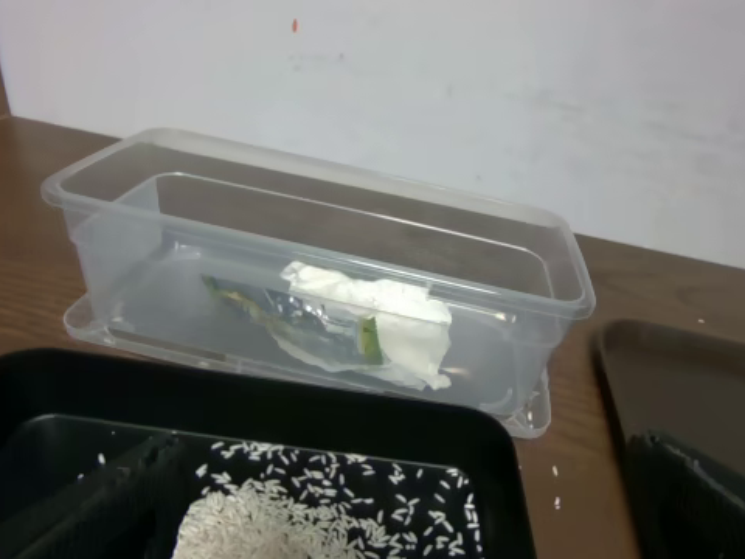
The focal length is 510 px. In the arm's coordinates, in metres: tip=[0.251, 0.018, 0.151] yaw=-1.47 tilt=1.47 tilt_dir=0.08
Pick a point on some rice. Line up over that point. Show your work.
Rice: at (294, 513)
Going straight down, the gripper lands: below the picture
Error right in the picture ≈ -0.024 m
Error up in the picture ≈ 0.088 m
Picture right, in the arm's axes = (cos(yaw), sin(yaw)) = (cos(-1.47), sin(-1.47)) = (0.101, -0.995)
Picture up, in the arm's axes = (-sin(yaw), cos(yaw)) = (0.995, 0.101)
Move = error right × picture right + error up × picture up = -0.024 × (0.101, -0.995) + 0.088 × (0.995, 0.101) = (0.085, 0.033) m
Goal = tip + move = (0.251, 0.018) + (0.085, 0.033) = (0.336, 0.051) m
Distance to move = √(0.085² + 0.033²) = 0.091 m
Lined up before the move (within 0.02 m)? 0.091 ≥ 0.02, so no
